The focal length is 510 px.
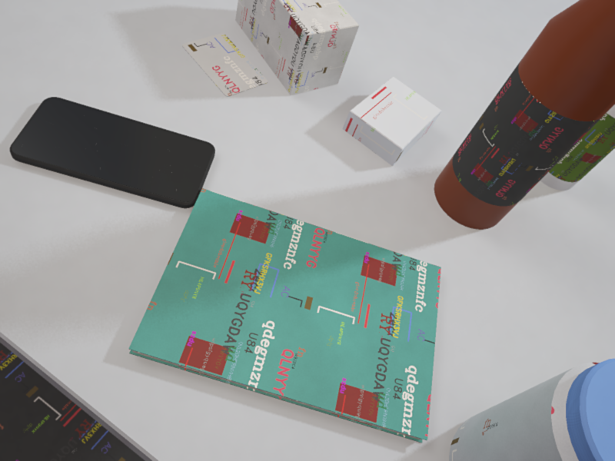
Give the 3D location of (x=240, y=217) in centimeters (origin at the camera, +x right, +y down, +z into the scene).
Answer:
(-5.7, -1.1, 43.0)

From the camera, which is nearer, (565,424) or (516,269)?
(565,424)

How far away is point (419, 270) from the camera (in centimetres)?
44.4

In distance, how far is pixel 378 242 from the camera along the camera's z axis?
46.3 cm

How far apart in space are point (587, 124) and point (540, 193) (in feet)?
0.58

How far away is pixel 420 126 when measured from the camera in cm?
52.2

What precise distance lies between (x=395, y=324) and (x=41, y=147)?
12.82 inches

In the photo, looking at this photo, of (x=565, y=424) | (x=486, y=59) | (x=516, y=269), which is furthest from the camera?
(x=486, y=59)

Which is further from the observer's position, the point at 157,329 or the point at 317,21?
the point at 317,21

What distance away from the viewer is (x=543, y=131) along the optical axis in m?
0.39

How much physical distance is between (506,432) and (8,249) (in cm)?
36.5

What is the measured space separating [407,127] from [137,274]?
297mm

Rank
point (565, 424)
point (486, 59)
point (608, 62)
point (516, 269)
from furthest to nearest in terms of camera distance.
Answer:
point (486, 59) > point (516, 269) > point (608, 62) > point (565, 424)

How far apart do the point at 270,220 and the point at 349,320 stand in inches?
4.23

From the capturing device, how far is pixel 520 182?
43.9 cm

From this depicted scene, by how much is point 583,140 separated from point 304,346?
0.35 m

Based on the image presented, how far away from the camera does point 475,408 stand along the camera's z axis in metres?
0.40

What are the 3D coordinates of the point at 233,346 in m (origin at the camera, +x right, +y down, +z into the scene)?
(-0.054, 0.084, 0.368)

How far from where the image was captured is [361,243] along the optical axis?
445 mm

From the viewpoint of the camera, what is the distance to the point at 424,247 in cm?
47.3

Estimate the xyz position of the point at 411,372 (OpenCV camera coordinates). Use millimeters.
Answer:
(80, 109, 390)

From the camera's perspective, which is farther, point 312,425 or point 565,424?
point 312,425

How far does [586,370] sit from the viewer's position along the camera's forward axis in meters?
0.28
